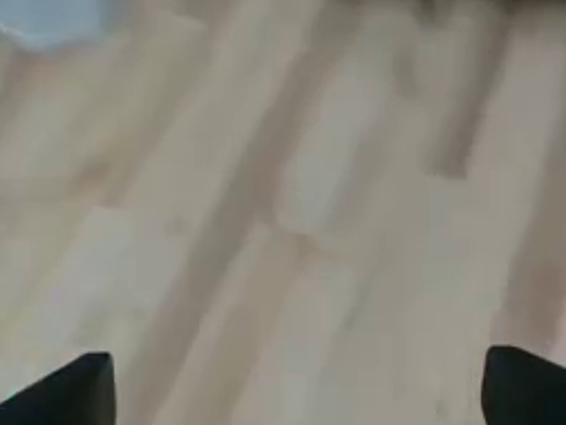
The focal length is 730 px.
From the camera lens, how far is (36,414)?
0.257 ft

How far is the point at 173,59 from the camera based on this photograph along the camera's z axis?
2.107 feet

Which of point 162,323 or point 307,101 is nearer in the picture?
point 162,323

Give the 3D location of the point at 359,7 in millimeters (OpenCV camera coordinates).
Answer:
(65, -179, 656)

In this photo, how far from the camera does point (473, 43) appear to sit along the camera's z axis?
622 mm

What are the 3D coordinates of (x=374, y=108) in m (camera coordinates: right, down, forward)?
(0.071, -0.082, 0.593)

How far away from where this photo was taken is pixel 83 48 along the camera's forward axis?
0.661 meters

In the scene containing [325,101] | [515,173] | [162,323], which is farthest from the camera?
[325,101]

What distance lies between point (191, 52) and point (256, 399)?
0.324 metres

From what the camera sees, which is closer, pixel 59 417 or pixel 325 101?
pixel 59 417

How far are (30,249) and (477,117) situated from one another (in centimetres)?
36.1

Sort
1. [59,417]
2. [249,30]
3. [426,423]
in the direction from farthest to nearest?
[249,30] > [426,423] > [59,417]

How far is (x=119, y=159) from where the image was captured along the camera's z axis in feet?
1.920

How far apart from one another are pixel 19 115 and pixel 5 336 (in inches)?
8.35

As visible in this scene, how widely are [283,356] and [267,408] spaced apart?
0.037 meters

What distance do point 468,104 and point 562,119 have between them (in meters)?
0.070

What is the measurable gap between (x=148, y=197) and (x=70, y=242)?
70mm

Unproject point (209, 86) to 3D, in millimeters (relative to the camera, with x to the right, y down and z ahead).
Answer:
(-65, -107, 622)

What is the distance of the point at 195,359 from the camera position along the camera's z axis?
487 millimetres

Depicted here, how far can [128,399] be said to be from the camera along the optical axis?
474 mm

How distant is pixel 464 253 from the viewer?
0.516m

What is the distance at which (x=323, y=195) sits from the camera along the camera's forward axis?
55.2 cm

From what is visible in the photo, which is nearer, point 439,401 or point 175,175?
point 439,401
